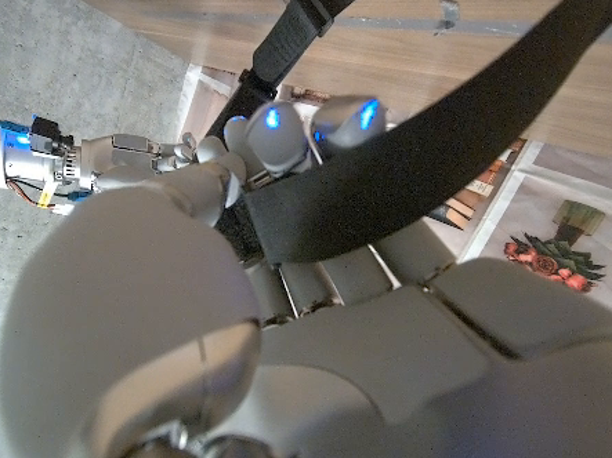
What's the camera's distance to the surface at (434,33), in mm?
286 millimeters
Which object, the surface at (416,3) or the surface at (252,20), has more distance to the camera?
the surface at (252,20)
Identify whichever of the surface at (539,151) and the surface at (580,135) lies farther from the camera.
the surface at (539,151)
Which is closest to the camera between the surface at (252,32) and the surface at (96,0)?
the surface at (252,32)
